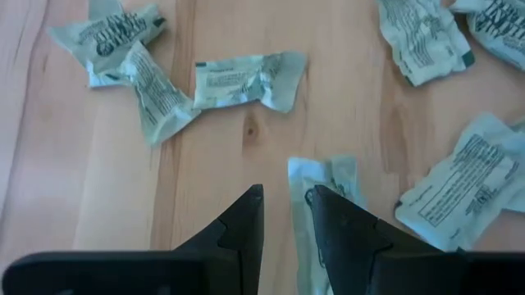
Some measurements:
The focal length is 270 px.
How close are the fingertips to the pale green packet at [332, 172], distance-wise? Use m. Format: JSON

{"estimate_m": 0.022}

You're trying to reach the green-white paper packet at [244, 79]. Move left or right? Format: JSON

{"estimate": "left"}

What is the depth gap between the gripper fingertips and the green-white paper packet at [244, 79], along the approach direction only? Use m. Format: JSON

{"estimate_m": 0.039}

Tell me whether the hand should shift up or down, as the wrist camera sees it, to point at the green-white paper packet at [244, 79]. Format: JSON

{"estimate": "up"}

